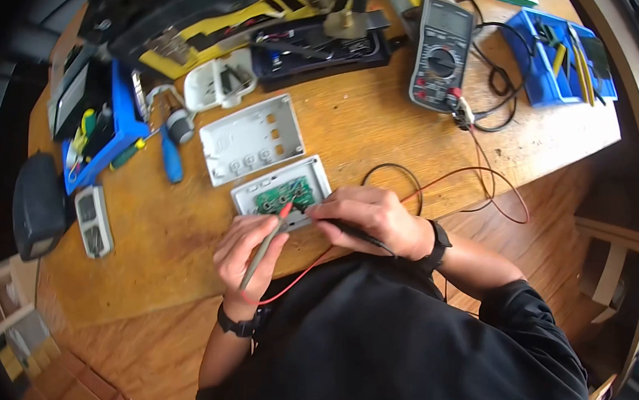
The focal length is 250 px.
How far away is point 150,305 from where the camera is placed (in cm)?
40.6

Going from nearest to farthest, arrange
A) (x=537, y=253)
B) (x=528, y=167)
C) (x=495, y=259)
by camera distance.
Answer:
(x=495, y=259), (x=528, y=167), (x=537, y=253)

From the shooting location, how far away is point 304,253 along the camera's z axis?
371 mm

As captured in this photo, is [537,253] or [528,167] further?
[537,253]

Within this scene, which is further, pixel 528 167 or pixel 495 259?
pixel 528 167

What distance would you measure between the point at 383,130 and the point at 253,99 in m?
0.20

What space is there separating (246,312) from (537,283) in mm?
1957

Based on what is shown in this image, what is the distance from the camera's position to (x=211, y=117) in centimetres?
37.0

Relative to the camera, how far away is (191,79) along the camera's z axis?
0.33 m

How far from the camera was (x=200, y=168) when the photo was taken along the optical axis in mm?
365

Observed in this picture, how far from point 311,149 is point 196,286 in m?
0.31

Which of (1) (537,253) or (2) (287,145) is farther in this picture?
(1) (537,253)

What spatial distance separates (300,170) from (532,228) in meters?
1.64

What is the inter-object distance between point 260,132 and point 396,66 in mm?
228

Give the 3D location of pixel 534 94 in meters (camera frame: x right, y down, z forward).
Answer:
(0.393, -0.213, 0.309)

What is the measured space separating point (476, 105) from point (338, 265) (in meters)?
0.35

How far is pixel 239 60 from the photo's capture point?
0.34 m

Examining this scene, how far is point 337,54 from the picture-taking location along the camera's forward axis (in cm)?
30.2

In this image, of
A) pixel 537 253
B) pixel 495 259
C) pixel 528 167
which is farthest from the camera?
pixel 537 253

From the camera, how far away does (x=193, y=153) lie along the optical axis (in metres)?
0.36

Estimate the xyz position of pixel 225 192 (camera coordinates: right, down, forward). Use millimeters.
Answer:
(-146, -13, 368)

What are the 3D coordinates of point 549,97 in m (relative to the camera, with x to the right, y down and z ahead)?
(0.400, -0.196, 0.274)

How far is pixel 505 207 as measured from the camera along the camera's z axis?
118.7 cm
